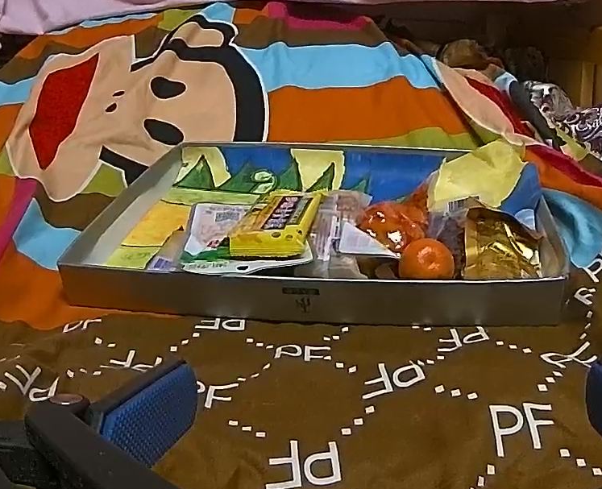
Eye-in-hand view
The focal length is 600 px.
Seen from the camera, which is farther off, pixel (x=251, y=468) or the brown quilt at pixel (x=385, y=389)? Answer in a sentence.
Checking pixel (x=251, y=468) against the brown quilt at pixel (x=385, y=389), the farther from the camera turns out to be the brown quilt at pixel (x=385, y=389).
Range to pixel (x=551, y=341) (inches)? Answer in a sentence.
In this image, the depth of pixel (x=551, y=341) is roughly 12.8 in.
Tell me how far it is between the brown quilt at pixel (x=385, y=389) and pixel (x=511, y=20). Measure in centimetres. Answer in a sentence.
Measured point to point, the brown quilt at pixel (x=385, y=389) and pixel (x=511, y=20) are 89.1 cm apart.
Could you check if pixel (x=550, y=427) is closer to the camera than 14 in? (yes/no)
Yes
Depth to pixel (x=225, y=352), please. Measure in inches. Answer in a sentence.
The camera sees pixel (x=225, y=352) at a depth of 14.0 in.
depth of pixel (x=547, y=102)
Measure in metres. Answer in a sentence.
Looking through the camera, pixel (x=547, y=102) is about 0.689 m away.
